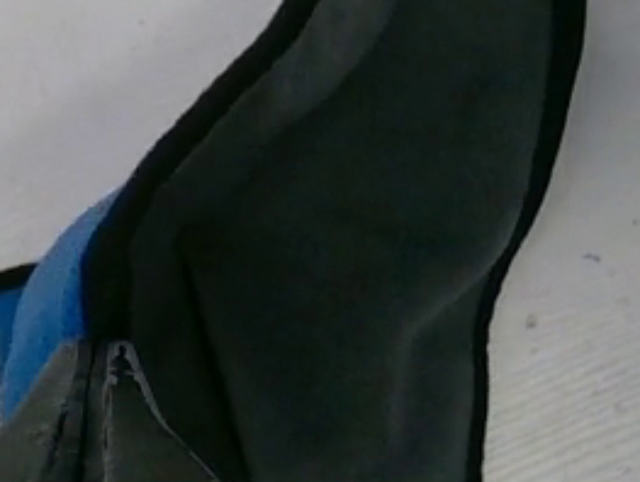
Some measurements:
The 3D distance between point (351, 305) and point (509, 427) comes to 76 millimeters.
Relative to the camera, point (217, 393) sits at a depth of 291 millimeters.
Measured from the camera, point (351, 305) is 309 millimeters away.
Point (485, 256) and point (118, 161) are 131 millimeters apart.
